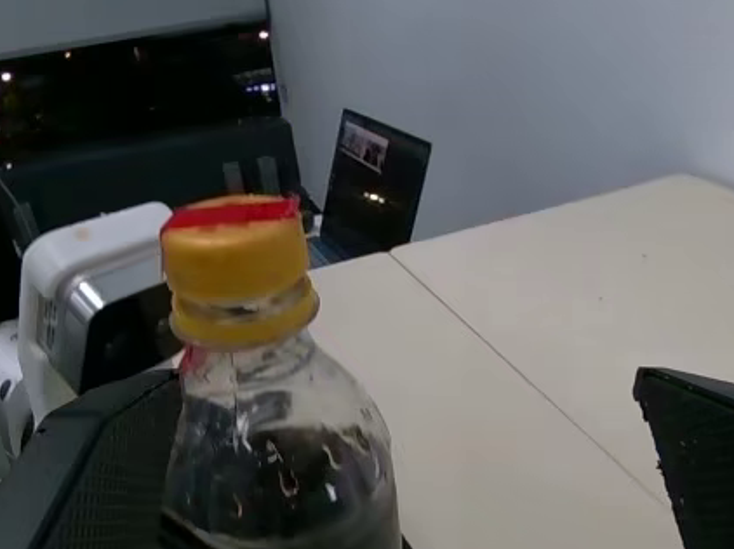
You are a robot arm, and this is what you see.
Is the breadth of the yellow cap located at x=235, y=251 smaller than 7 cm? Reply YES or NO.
YES

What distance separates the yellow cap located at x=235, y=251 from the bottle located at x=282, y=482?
5.0 cm

